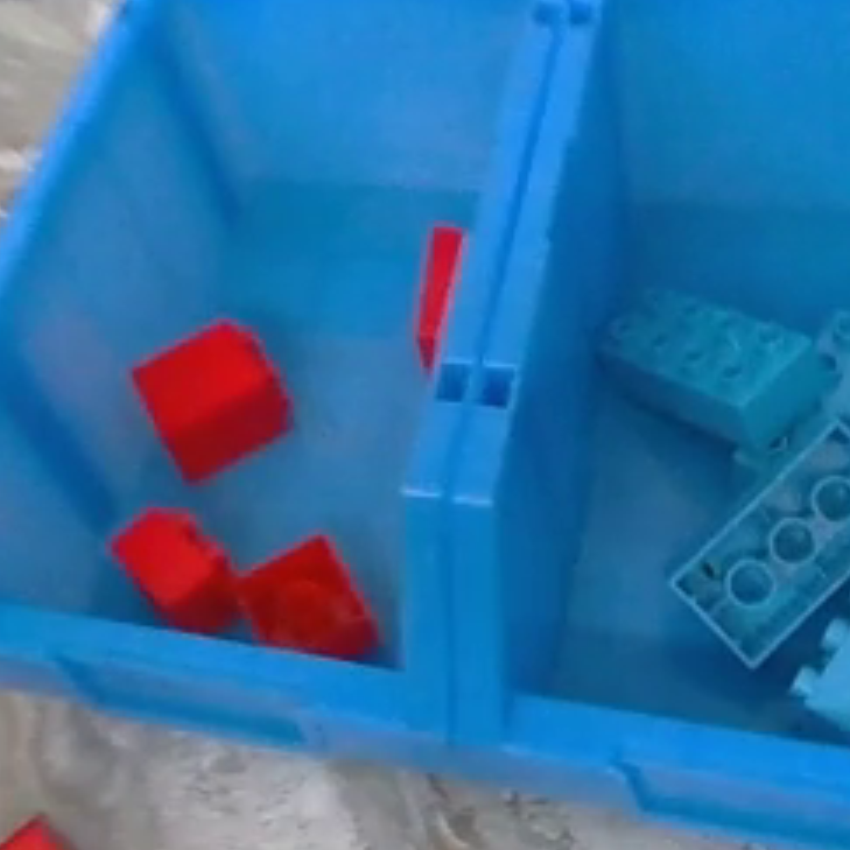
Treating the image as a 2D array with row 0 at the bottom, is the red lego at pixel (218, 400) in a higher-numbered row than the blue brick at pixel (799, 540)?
yes
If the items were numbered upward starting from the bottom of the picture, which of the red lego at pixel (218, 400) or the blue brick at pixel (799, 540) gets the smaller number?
the blue brick
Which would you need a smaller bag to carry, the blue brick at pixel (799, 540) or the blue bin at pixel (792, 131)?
the blue brick
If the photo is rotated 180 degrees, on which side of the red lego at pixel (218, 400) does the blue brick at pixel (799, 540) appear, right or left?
left
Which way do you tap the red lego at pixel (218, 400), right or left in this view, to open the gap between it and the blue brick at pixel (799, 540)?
left
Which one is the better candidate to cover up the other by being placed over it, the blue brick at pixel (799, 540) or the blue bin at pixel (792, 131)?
the blue bin
